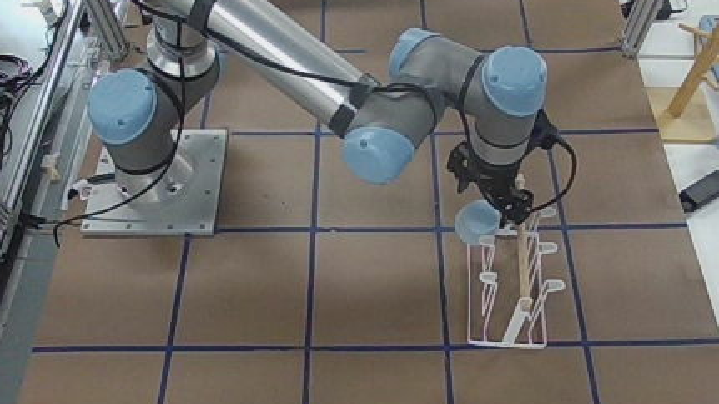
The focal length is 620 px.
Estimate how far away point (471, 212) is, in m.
1.012
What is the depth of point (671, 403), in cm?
100.7
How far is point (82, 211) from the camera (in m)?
1.196
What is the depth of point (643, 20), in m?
1.322
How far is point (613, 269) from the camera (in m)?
1.132
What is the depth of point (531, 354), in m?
1.053
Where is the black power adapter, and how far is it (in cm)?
(718, 181), 130.3 cm
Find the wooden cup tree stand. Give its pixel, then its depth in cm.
(693, 114), 140.0 cm
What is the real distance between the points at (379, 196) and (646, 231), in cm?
51.5
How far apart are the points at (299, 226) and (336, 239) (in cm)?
7.7
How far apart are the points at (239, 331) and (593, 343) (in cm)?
61.5
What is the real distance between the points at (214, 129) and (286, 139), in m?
0.152
